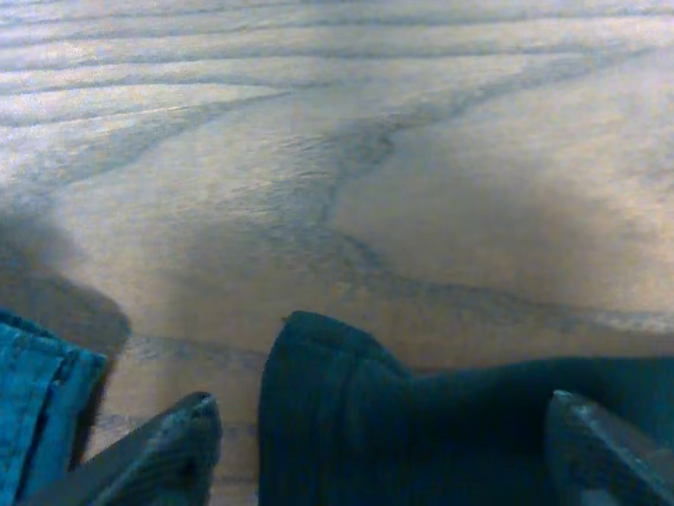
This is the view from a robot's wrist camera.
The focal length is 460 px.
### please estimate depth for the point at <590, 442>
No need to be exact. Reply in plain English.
The estimated depth of the point at <590, 442> from the camera is 3 inches.

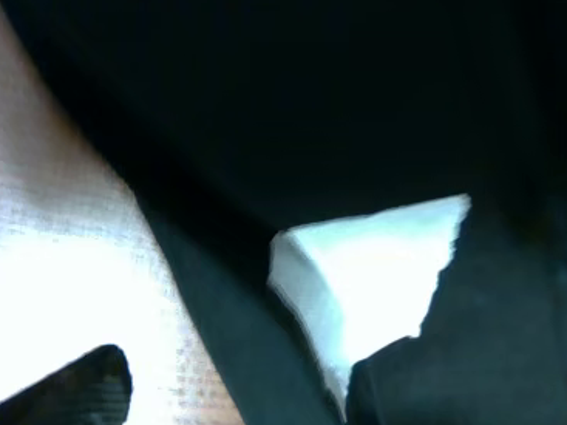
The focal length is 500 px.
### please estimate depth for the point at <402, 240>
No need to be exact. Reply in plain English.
The estimated depth of the point at <402, 240> from the camera is 6 inches.

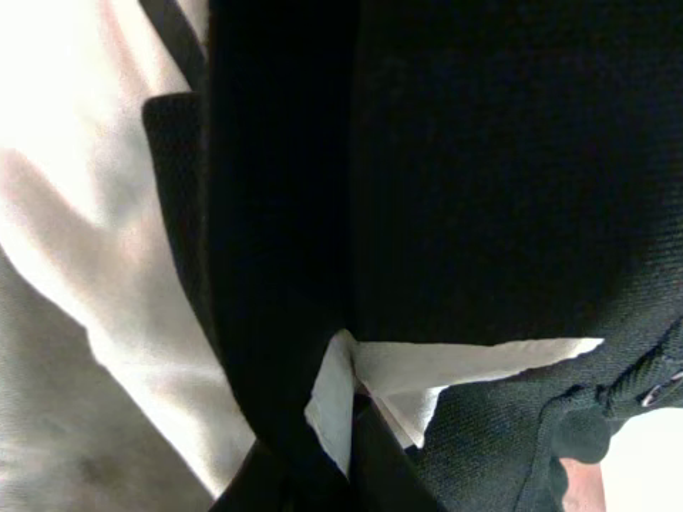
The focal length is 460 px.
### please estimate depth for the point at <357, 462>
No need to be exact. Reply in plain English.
The estimated depth of the point at <357, 462> from the camera is 3 inches.

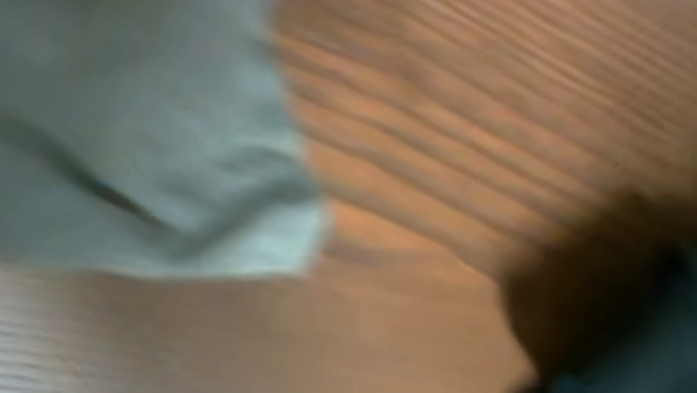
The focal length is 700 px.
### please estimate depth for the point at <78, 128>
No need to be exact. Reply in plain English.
The estimated depth of the point at <78, 128> from the camera is 5 inches.

